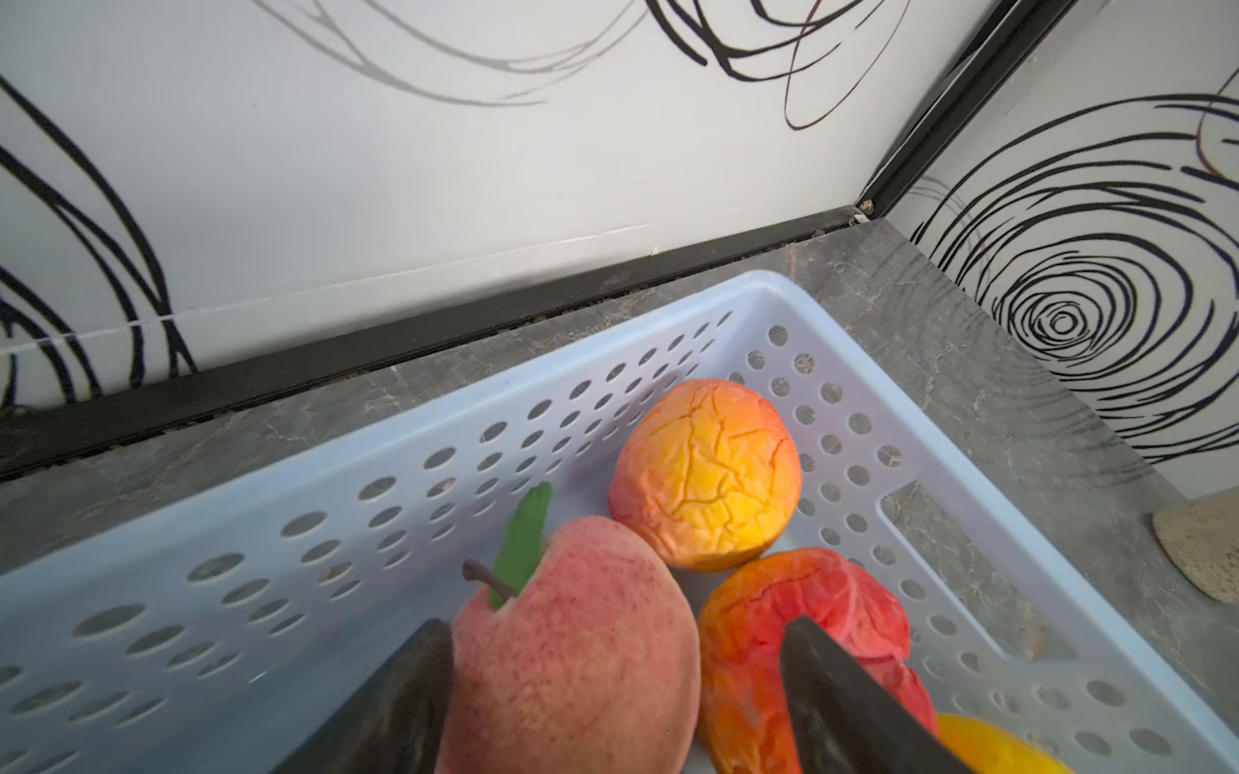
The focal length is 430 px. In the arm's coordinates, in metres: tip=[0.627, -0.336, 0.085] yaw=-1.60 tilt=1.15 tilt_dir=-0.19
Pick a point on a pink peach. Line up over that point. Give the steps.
Pink peach: pixel (576, 670)
Spot straight below the gripper: (600, 644)
Offset right in the image ≈ -0.006 m
Offset up in the image ≈ -0.005 m
Image right, in the arm's axes = (cos(yaw), sin(yaw)) = (cos(-1.60), sin(-1.60)) = (-0.029, -1.000)
Image up, in the arm's axes = (-sin(yaw), cos(yaw)) = (1.000, -0.029)
Move = offset right × image right + offset up × image up = -0.006 × (-0.029, -1.000) + (-0.005) × (1.000, -0.029) = (-0.005, 0.006) m
Target = tip + move = (0.627, -0.336) + (-0.005, 0.006) = (0.622, -0.330) m
Distance to move = √((-0.005)² + 0.006²) = 0.008 m
Lined up before the move (within 0.02 m)? 0.008 < 0.02, so yes
